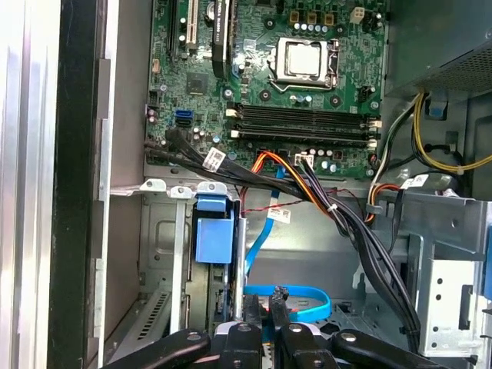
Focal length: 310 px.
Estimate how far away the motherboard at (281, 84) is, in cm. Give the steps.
Physical span ≈ 24.3 cm
Opposite edges: (149, 78), (381, 89)
Span in the image = √((381 - 149)² + (89 - 78)²) = 232 px
Distance from the camera = focal length × physical span / span in the image = 310 × 24.3 / 232 = 32.5 cm
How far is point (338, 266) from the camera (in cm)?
34.7
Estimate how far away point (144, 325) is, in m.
0.247
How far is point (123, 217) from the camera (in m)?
0.268
